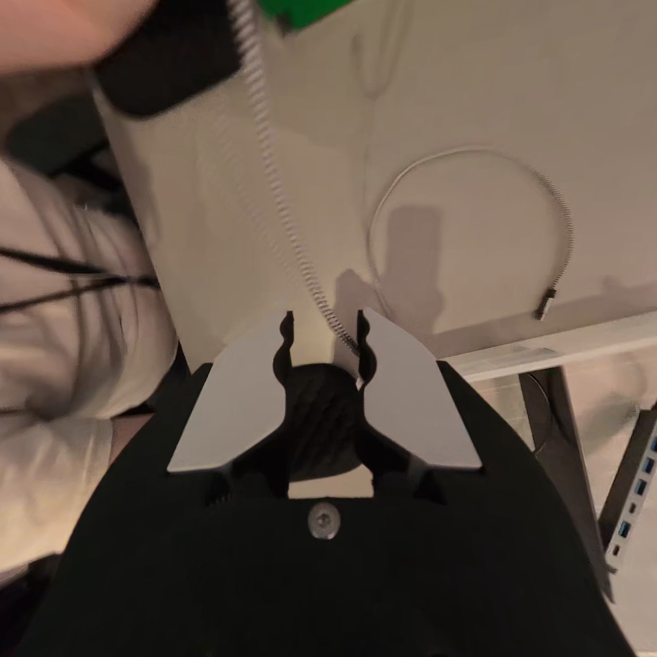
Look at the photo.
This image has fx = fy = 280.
depth from camera for pixel x=211, y=18
Answer in inches. Number only. 10.3
Pixel x=465, y=289 and pixel x=626, y=429: distance in inches? Number only. 7.8
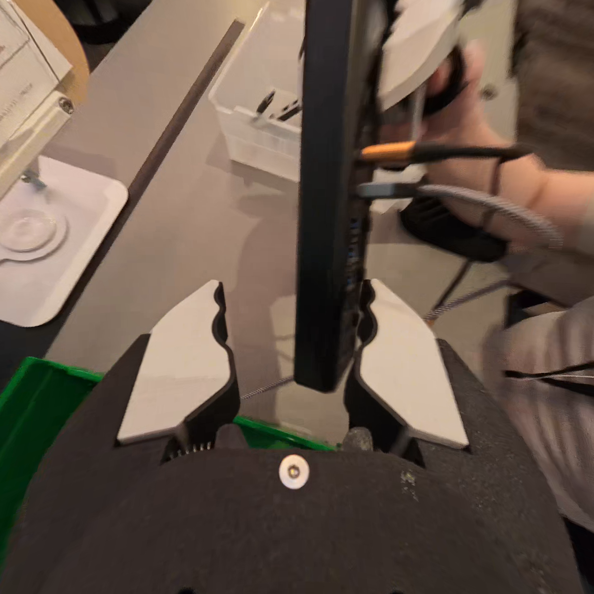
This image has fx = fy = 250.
depth from camera for pixel x=41, y=319
Answer in inches. Number only. 11.9
Pixel x=475, y=118 and pixel x=105, y=337: distance in inches? Number only. 18.5
